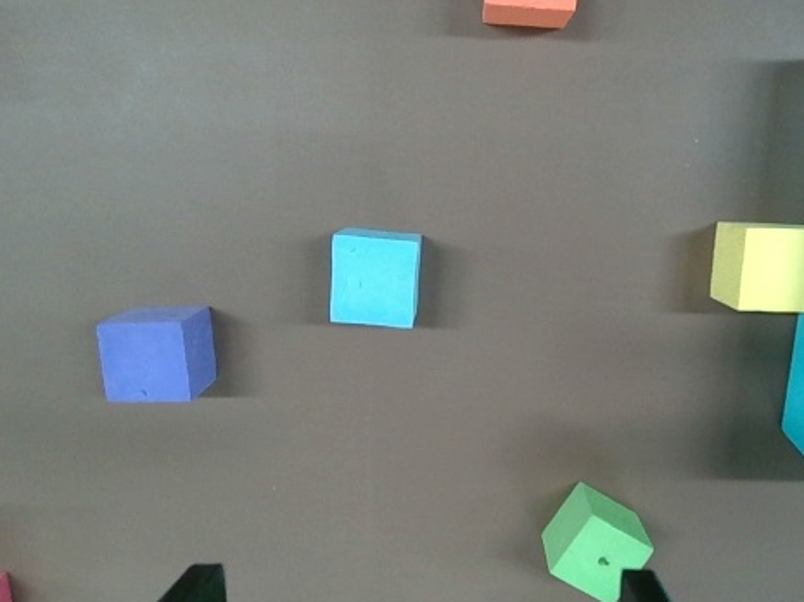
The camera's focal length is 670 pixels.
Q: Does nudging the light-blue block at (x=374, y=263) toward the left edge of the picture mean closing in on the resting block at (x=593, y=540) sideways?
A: No.
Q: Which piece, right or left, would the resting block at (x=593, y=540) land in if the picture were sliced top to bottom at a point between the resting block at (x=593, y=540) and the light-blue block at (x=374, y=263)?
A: Right.
